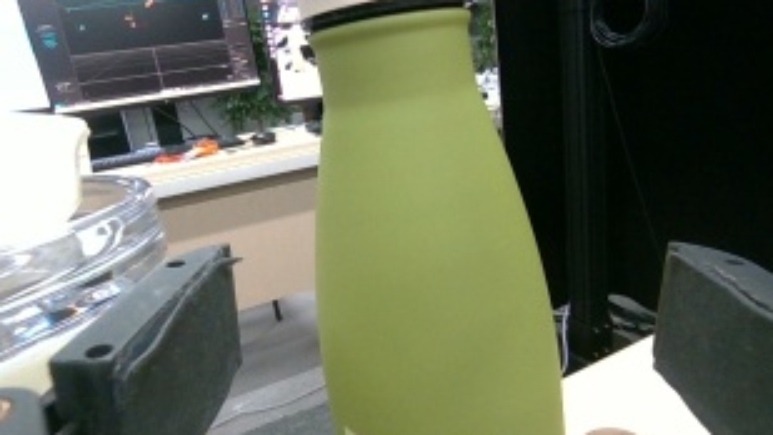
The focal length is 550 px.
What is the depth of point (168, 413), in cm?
7.7
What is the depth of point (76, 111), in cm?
156.4
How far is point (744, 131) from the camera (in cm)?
108.8
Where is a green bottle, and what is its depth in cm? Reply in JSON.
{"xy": [434, 296], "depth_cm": 12.6}
